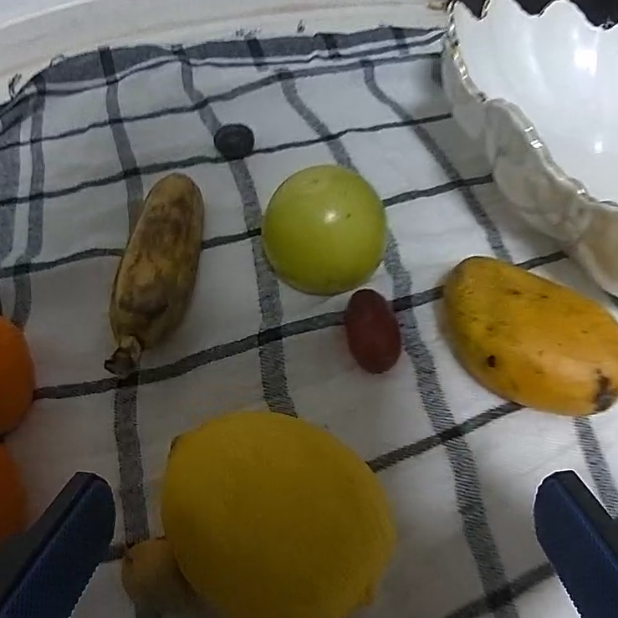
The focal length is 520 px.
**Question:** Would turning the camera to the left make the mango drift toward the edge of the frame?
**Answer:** yes

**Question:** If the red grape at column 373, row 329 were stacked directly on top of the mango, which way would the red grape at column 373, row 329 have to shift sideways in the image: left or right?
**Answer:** right

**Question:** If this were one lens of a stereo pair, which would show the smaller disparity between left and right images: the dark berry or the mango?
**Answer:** the dark berry

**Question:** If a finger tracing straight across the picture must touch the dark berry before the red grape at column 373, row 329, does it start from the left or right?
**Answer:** left

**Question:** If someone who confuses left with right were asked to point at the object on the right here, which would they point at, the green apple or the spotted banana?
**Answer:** the spotted banana

